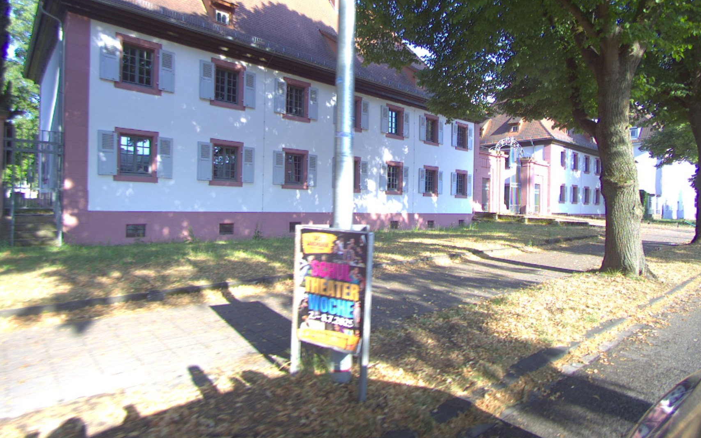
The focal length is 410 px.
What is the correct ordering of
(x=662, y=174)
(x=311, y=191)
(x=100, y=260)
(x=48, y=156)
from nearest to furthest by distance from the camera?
(x=100, y=260) → (x=48, y=156) → (x=311, y=191) → (x=662, y=174)

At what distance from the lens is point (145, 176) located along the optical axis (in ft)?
44.4

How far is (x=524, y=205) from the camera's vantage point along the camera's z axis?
109 feet

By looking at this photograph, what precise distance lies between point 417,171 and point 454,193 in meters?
3.83

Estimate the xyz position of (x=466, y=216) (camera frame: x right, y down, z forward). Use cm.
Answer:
(746, -16, 2653)

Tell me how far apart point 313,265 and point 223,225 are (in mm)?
9001

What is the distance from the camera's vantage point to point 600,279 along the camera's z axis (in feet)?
24.2

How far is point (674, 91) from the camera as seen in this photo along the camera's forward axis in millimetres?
14438

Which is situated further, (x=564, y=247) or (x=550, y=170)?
(x=550, y=170)

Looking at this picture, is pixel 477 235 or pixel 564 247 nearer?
pixel 564 247

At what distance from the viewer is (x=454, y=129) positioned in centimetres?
2534

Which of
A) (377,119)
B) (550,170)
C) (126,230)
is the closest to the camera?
(126,230)

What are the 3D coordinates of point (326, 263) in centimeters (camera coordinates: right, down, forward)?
(-46, 83, 805)

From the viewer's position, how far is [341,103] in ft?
10.7

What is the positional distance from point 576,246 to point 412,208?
33.7ft

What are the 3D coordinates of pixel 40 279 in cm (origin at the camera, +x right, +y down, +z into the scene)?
(-452, 85, 584)

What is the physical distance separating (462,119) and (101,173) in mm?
20634

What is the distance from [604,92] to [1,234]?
598 inches

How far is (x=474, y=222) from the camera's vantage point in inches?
887

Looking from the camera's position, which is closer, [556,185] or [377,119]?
[377,119]

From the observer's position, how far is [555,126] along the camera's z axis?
30.7ft

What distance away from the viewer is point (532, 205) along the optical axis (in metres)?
32.9

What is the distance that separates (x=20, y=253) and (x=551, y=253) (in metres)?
12.9
